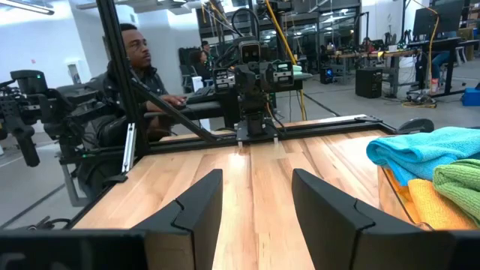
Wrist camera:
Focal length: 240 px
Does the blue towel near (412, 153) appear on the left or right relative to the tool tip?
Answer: right
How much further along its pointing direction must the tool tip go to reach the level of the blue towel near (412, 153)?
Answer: approx. 16.2 cm
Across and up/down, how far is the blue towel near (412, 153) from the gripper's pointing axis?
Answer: right by 19.3 cm, down by 6.2 cm
